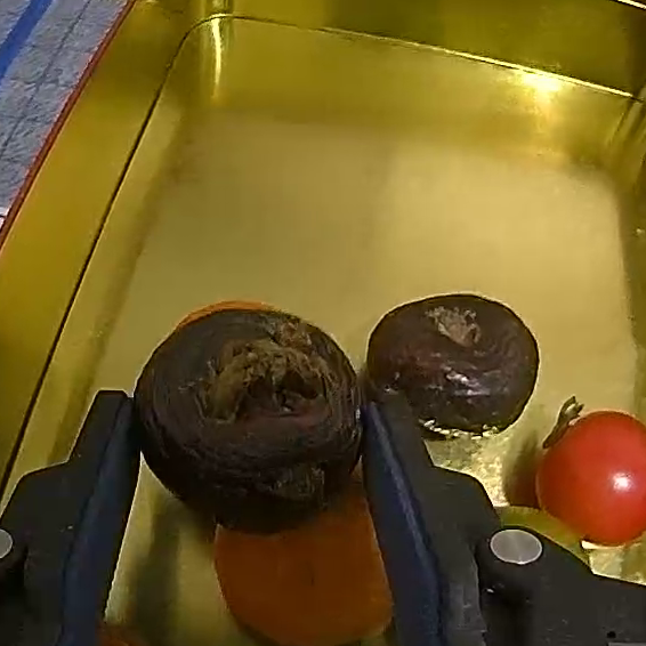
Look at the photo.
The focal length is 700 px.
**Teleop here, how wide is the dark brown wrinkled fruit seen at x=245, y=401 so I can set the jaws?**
Around 3.4 cm, I'd say.

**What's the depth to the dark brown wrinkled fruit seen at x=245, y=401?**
Roughly 10.4 cm from the viewpoint.

